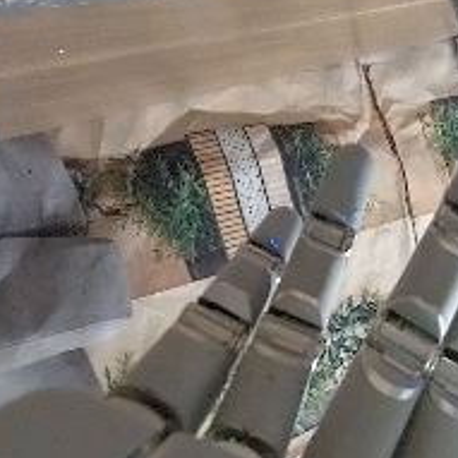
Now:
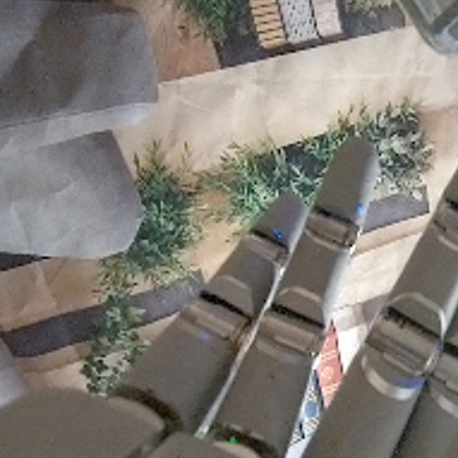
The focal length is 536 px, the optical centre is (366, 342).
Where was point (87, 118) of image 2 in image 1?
[59, 338]
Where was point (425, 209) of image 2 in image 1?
hidden
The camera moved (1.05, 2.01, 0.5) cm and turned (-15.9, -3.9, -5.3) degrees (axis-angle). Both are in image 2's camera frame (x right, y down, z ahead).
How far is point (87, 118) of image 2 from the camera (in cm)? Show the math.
Match in image 1: (59, 338)
Lens distortion: small, but non-square pixels can throw off triangulation
Depth by eye ~ 45.0 cm
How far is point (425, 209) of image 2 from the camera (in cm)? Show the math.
Match in image 1: hidden, so can't triangulate
Depth by eye ~ 63.1 cm
